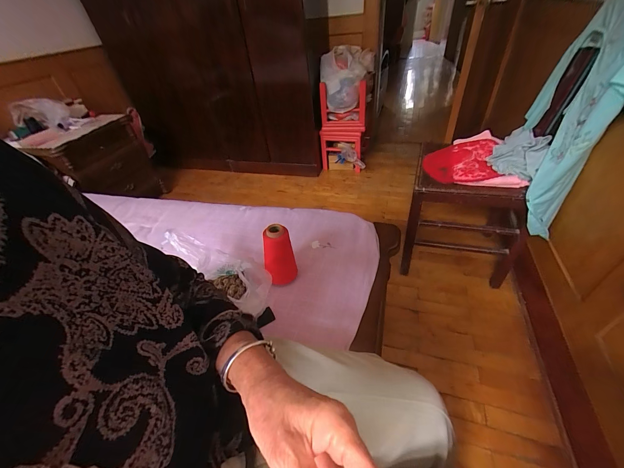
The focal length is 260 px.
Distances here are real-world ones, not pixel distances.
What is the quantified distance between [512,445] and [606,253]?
0.569 metres

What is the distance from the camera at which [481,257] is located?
1.156 metres

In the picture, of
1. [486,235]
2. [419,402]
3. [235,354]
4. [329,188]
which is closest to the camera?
[235,354]

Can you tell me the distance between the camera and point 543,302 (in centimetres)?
94.3

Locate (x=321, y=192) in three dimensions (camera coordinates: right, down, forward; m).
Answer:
(0.062, -0.262, 1.684)

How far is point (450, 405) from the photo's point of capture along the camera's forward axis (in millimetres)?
819

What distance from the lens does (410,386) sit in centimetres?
40.7

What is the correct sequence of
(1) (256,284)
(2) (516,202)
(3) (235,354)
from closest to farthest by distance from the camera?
(3) (235,354)
(1) (256,284)
(2) (516,202)

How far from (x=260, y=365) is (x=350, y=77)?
153.5cm

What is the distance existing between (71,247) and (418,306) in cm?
109.0

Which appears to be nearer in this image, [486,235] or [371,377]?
[371,377]

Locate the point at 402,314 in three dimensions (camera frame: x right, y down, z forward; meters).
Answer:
(0.355, 0.318, 1.042)

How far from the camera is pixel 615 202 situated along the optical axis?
0.655 meters

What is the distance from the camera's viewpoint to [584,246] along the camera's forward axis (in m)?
0.745

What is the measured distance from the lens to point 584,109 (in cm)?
66.7

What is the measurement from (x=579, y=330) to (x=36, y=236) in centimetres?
111.0

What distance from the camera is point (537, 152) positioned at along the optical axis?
2.580 ft

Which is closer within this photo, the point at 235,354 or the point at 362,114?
the point at 235,354

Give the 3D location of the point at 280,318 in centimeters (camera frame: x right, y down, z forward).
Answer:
(-7.3, 19.2, 59.9)

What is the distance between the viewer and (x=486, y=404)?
2.642 ft

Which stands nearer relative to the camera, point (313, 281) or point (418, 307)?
point (313, 281)

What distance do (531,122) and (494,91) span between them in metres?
0.665

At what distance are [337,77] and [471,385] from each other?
1.517m
